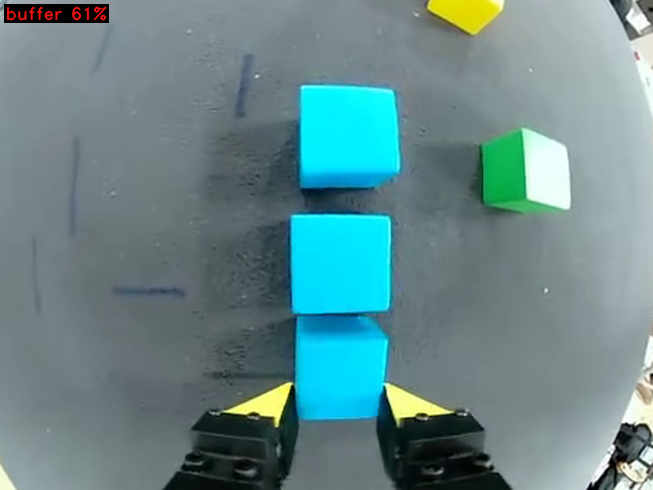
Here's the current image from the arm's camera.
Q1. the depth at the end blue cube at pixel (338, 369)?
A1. 0.090 meters

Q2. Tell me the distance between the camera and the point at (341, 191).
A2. 0.117 meters

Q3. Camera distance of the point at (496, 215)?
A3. 0.125 meters

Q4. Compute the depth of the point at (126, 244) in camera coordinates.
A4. 0.108 meters

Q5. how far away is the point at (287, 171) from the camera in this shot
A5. 0.115 meters

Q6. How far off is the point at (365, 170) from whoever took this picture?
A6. 0.088 meters

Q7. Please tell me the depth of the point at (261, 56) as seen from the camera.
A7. 0.111 meters

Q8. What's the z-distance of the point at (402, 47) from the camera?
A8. 0.117 meters

